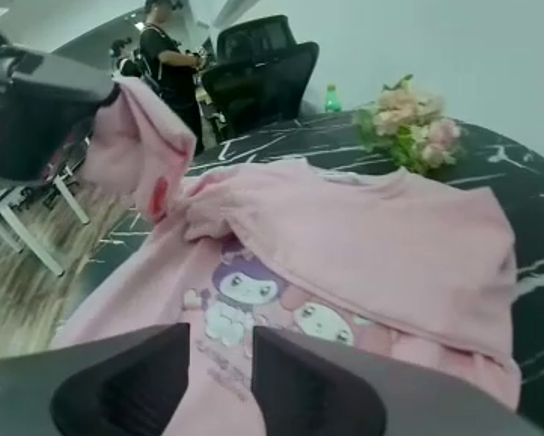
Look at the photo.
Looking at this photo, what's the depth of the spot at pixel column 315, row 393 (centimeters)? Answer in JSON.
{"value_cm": 6.6}

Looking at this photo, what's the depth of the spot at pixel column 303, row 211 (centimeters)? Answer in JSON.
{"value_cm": 28.2}

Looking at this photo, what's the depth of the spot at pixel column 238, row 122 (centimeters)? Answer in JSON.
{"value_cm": 110.5}

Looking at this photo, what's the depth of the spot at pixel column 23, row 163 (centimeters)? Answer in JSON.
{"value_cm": 11.0}

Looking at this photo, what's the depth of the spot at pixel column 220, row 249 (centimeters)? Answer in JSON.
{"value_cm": 25.6}

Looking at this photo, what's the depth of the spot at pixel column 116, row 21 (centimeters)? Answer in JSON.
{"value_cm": 235.6}

